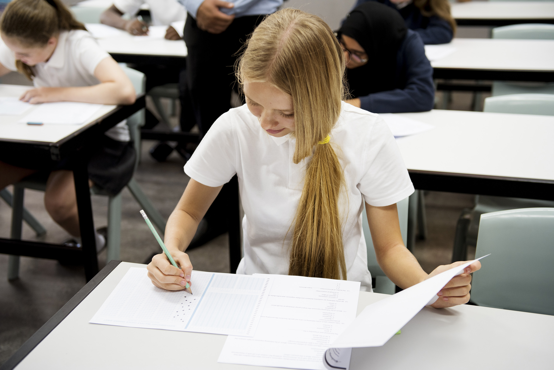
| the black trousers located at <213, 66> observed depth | 2.1 m |
